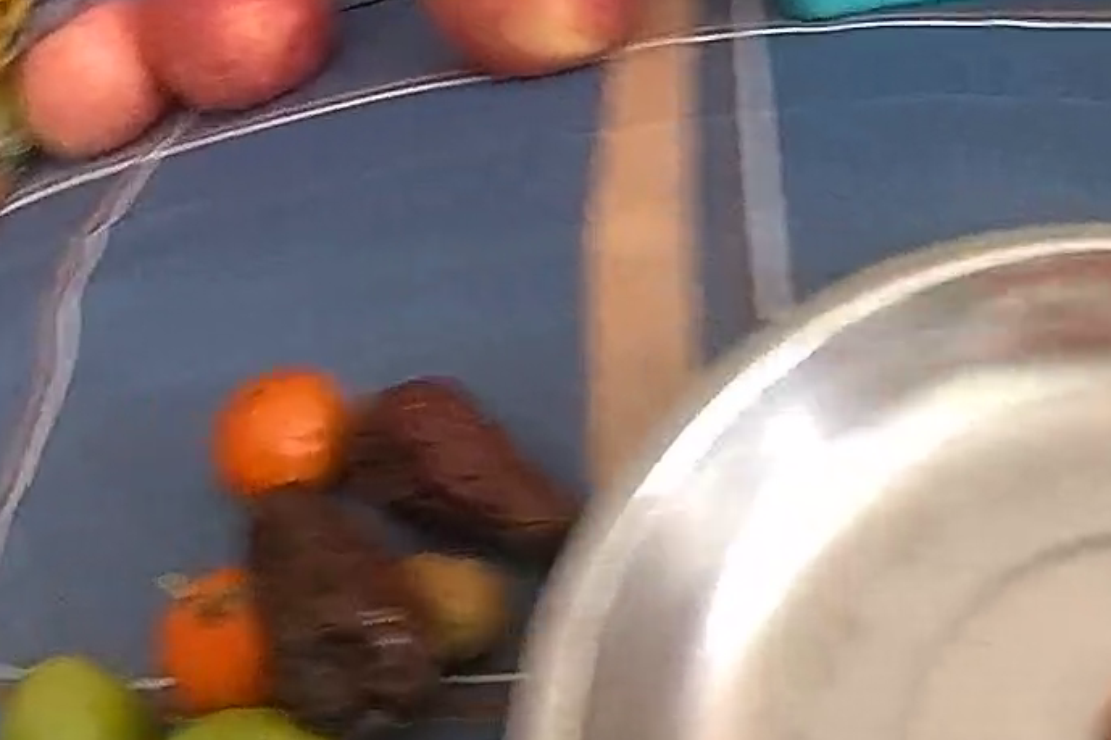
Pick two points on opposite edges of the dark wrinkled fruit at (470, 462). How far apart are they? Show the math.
True span ≈ 2.8 cm
Opposite edges: (433, 531), (494, 419)
Apparent span = √((494 - 433)² + (531 - 419)²) = 128 px
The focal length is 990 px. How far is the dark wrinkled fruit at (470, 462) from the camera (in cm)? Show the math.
Distance = focal length · true span / apparent span = 990 · 2.8 / 128 = 21.7 cm
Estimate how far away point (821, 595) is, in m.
0.200
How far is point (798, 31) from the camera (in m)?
0.308
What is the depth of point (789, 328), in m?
0.201
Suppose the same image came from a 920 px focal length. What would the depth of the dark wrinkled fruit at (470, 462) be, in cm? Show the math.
Distance = focal length · true span / apparent span = 920 · 2.8 / 128 = 20.1 cm
